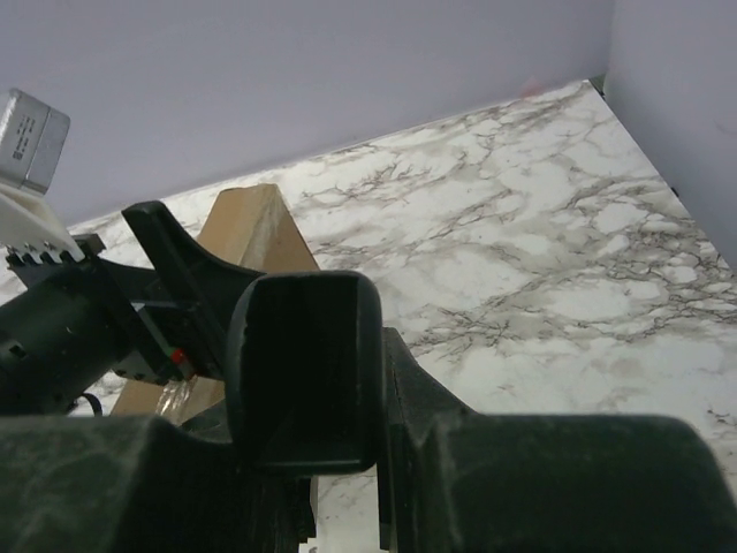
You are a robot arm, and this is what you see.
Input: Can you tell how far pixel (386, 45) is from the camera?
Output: around 628 mm
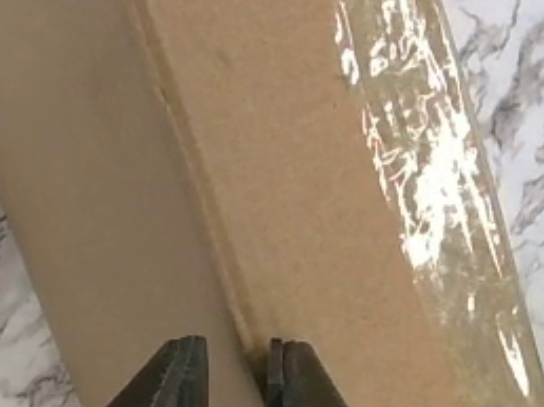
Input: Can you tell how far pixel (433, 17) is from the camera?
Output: around 173 mm
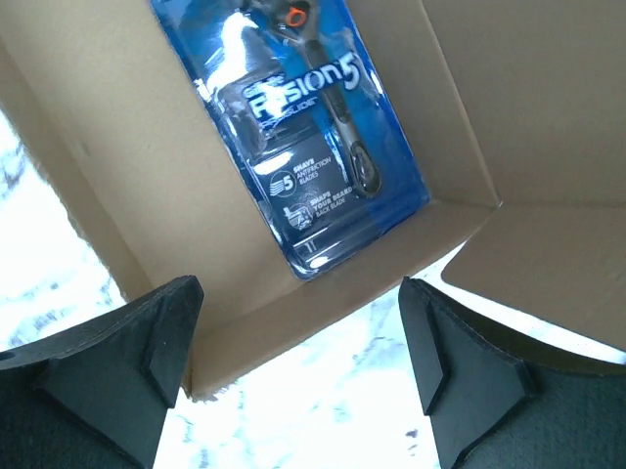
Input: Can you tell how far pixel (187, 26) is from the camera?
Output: around 216 mm
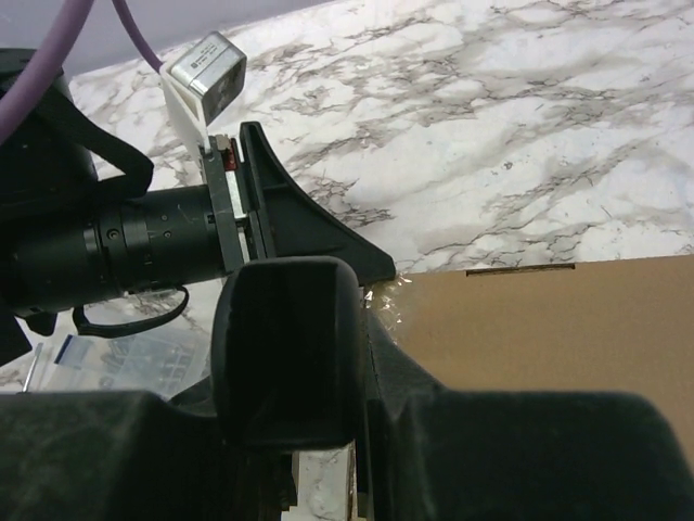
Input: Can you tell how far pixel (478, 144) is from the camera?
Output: around 368 mm
